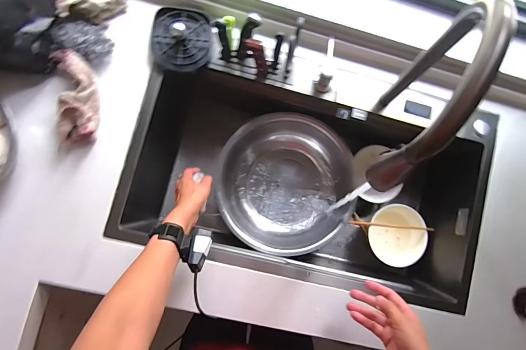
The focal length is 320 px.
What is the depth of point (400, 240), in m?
0.80
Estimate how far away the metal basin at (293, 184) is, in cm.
82.1
